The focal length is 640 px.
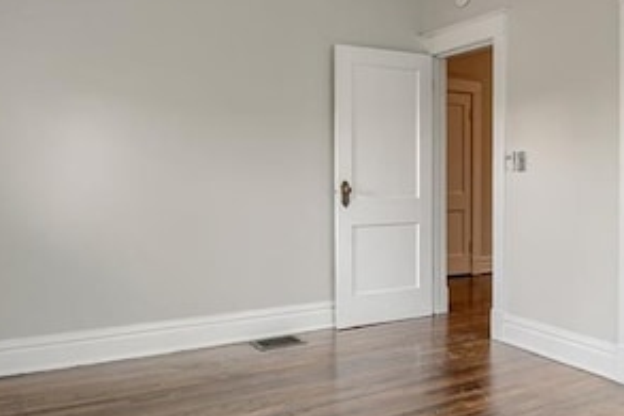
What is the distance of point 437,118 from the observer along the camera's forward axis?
496 cm

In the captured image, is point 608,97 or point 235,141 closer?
point 608,97

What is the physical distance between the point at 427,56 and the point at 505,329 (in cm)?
216

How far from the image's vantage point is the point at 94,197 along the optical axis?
162 inches

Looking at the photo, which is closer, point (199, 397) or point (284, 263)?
point (199, 397)

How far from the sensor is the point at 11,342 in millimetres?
4003

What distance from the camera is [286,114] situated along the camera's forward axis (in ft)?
15.1

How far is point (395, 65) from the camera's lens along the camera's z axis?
479 centimetres

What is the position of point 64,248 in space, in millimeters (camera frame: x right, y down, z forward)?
(-1351, 225, 4080)

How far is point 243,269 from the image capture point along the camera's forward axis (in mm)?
4520

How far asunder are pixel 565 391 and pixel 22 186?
314 centimetres

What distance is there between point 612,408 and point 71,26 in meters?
3.59

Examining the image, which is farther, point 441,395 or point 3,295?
point 3,295

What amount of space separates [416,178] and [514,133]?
107 cm

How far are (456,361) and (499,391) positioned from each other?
57 centimetres

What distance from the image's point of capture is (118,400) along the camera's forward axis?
138 inches

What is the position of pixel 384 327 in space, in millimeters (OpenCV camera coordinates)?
(545, 864, 4690)

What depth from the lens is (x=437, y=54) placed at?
16.0 ft

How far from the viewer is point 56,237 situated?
4.06 meters

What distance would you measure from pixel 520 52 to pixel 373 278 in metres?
1.96

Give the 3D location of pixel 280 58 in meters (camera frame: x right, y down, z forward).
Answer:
(-0.19, -1.03, 4.56)
